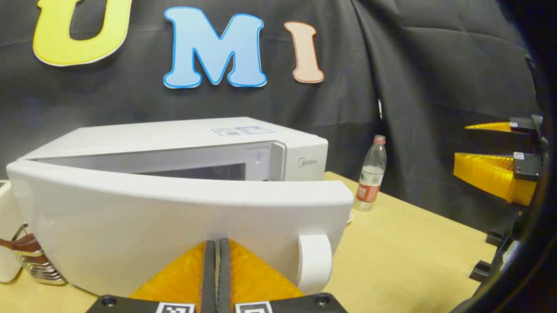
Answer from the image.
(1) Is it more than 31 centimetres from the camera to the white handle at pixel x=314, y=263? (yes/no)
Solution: no
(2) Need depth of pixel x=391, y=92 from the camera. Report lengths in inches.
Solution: 37 inches
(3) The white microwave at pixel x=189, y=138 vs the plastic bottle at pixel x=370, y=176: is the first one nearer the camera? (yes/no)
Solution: yes
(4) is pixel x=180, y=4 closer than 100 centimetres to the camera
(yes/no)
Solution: yes
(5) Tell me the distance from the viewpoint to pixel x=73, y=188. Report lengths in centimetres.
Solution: 11 centimetres
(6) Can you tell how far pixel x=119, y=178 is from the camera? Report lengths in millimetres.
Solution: 131 millimetres
